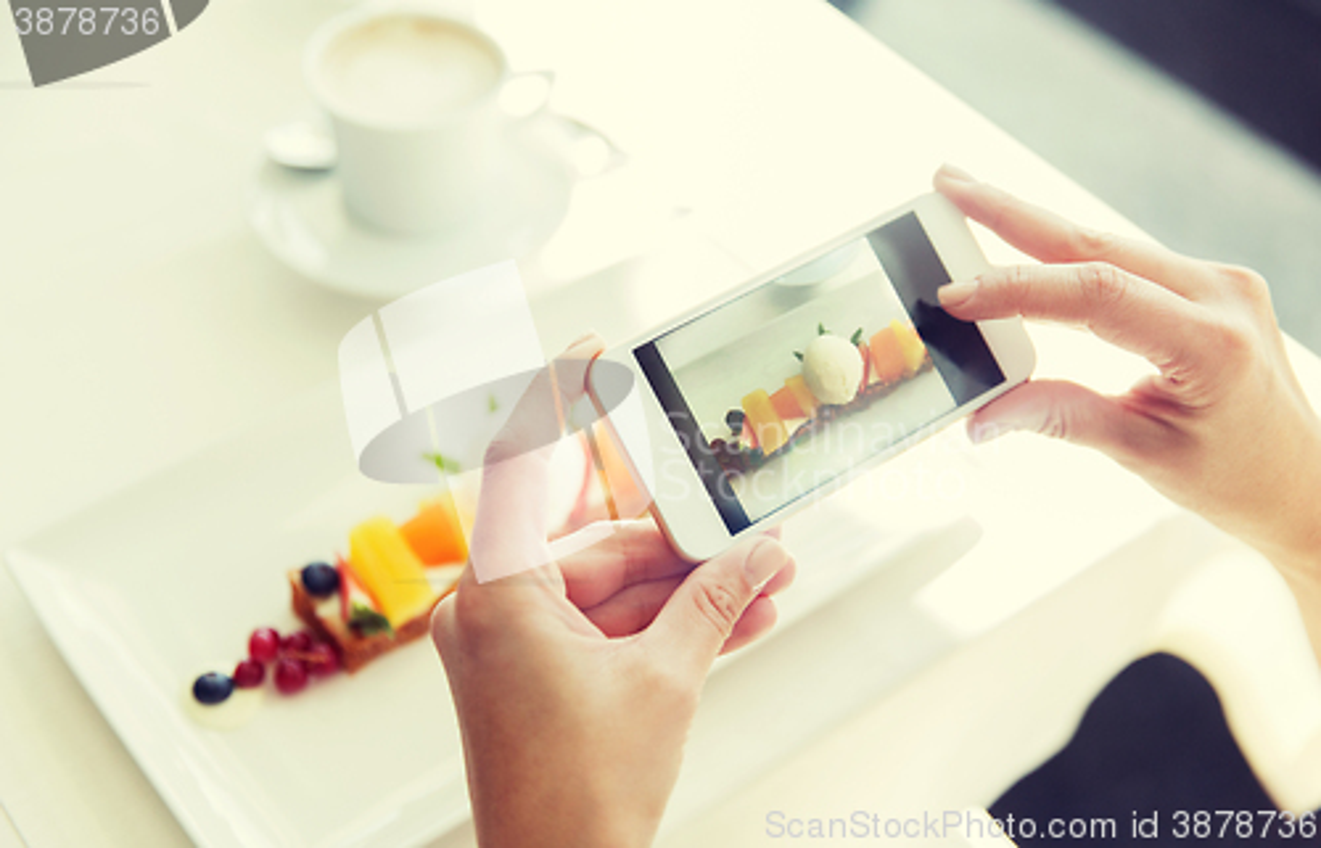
I need the actual distance from the white saucer seen at x=408, y=257 to the white smartphone seen at x=807, y=376, not the on-screen one. Measure in meters.
0.178 m
How long is the white smartphone seen at x=807, y=376 in reality (meters)?
0.139 m
Compute the real length of the white saucer seen at x=408, y=257. Measure in meters.
0.123 m
